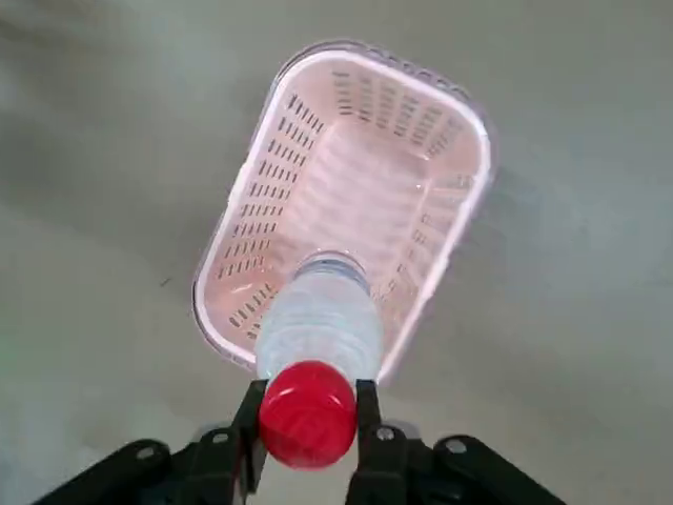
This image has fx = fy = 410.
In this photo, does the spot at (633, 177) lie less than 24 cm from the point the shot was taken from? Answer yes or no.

no

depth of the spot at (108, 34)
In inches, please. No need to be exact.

21 in, roughly.

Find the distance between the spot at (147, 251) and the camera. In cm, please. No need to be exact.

The depth is 55 cm.

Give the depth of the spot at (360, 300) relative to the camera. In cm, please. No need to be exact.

Close to 21 cm.

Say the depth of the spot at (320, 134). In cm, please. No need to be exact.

About 49 cm from the camera.

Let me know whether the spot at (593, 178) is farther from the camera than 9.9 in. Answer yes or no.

yes

